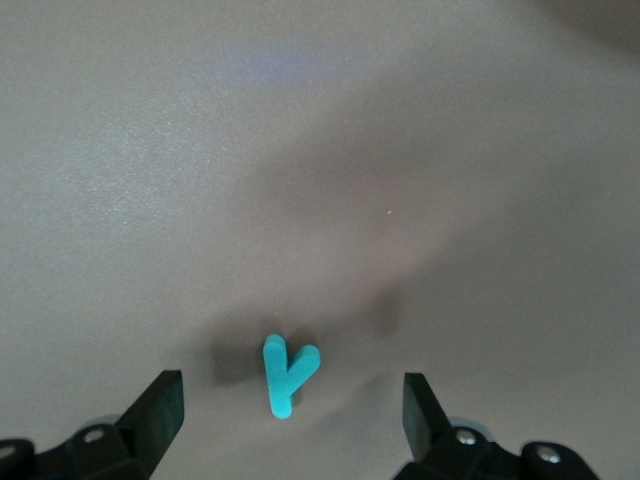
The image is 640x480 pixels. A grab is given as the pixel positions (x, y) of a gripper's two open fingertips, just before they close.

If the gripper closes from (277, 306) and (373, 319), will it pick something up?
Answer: No

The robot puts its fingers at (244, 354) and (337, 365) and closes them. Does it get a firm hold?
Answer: Yes

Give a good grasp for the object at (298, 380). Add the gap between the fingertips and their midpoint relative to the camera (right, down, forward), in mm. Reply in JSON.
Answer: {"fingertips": [[234, 391], [354, 353]], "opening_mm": 54, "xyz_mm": [-12, 55, 162]}

